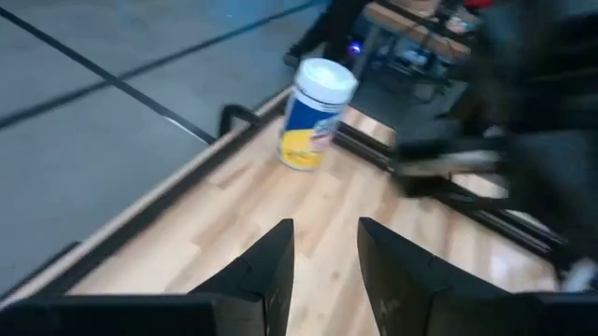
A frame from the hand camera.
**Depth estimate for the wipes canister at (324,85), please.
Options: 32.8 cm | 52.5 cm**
52.5 cm

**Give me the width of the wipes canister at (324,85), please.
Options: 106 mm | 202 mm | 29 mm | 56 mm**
106 mm

